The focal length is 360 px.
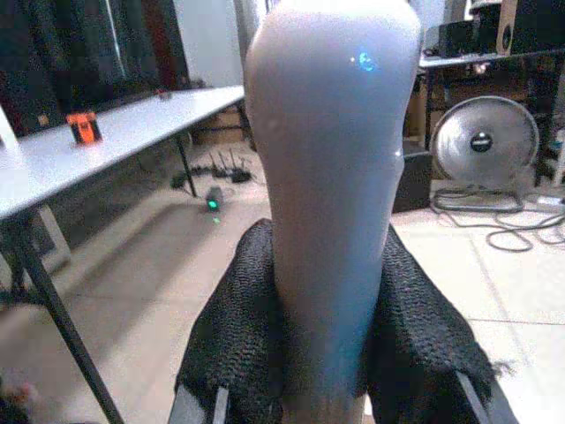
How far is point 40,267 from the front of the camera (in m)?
0.699

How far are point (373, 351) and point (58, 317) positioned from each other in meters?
0.846

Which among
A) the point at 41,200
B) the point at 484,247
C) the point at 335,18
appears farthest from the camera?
the point at 484,247

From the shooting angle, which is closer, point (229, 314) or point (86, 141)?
point (229, 314)

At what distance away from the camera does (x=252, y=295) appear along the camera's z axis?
0.065 metres

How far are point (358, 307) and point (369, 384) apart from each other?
0.021 metres

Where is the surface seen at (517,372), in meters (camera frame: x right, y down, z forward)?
(0.590, 0.405, 0.916)

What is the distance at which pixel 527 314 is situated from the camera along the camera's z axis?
1060mm

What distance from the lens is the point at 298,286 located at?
60mm

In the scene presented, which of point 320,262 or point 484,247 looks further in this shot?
point 484,247

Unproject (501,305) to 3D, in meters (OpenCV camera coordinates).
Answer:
(0.663, 0.283, 1.103)

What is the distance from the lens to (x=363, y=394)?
0.073 m

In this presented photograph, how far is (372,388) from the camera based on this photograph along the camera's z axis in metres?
0.070

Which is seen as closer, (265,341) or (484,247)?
(265,341)

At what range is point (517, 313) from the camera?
1.072 meters

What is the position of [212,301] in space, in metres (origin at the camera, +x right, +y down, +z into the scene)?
(-0.014, 0.016, 0.067)

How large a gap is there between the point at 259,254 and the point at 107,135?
1.182 meters

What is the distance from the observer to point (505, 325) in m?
1.040

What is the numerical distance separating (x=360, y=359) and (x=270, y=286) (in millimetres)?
22

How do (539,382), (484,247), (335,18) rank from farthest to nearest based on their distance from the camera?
(484,247)
(539,382)
(335,18)

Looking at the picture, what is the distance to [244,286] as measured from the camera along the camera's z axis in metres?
0.066
